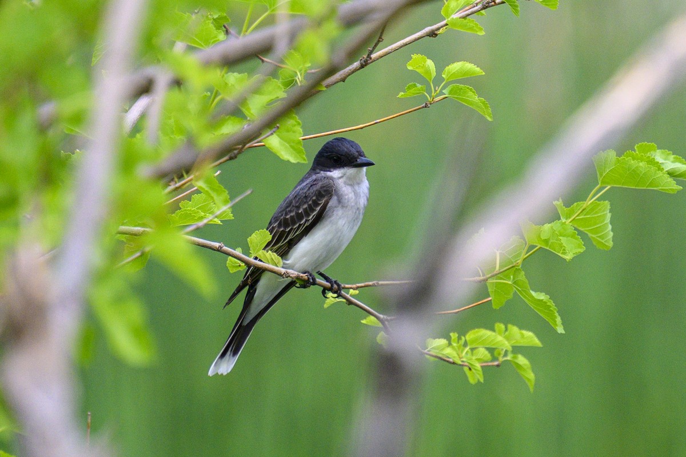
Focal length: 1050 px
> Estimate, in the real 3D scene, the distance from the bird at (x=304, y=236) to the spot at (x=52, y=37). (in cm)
42.1 cm
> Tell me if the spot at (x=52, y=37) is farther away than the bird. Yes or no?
no
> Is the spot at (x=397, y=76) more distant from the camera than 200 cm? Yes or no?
no
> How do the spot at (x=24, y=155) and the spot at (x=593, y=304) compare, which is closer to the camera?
the spot at (x=24, y=155)
